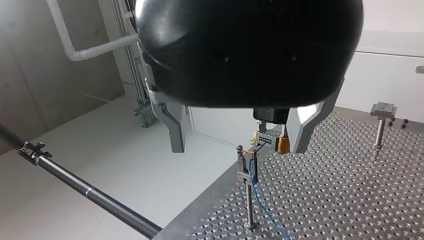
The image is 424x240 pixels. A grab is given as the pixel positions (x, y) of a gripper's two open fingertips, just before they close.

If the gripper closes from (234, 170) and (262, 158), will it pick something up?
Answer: Yes

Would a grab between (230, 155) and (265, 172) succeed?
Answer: Yes

